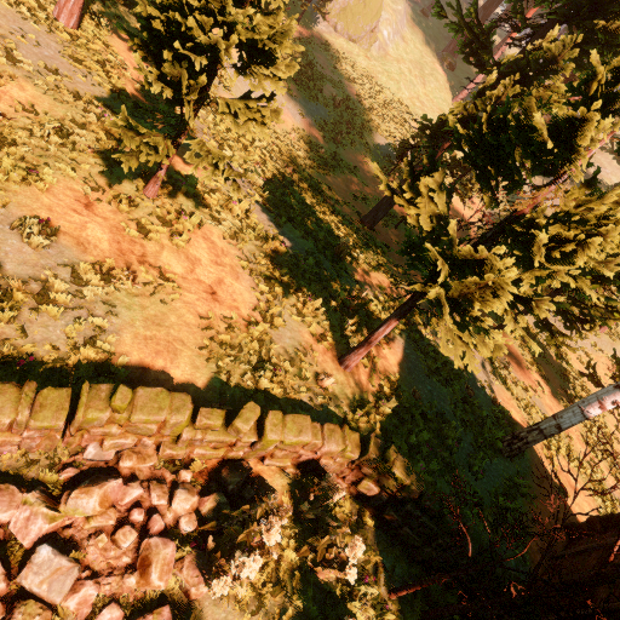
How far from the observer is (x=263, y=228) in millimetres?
11513

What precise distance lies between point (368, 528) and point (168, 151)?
8.31 metres

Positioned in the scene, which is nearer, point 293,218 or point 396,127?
point 293,218

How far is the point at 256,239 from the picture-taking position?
10.9 meters

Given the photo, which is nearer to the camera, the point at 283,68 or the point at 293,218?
the point at 283,68

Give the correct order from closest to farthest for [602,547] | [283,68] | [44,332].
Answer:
[44,332] → [283,68] → [602,547]

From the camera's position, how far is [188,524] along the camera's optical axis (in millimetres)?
5411

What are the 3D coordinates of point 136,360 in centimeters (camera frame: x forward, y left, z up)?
(657, 280, -80)

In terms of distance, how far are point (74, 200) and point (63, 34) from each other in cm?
716

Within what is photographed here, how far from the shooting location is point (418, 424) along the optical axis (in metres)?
9.98

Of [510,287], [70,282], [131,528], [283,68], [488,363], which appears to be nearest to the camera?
[131,528]

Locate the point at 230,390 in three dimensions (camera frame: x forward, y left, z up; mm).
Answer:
(7283, 1422, -1457)

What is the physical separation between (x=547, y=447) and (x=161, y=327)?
1410 centimetres

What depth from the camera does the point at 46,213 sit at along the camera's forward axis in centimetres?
733

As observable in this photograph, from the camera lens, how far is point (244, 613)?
536 centimetres

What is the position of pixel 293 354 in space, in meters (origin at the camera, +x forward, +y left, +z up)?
(8.99, 0.34, -0.99)

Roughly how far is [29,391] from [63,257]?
3.20 meters

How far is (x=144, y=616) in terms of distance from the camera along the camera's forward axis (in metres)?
4.61

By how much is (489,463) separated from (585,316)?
25.6 ft

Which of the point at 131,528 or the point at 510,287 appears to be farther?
the point at 510,287

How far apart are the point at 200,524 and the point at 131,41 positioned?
8.31 meters

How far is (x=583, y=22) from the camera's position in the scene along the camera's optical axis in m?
12.1

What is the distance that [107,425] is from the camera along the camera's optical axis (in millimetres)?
5082
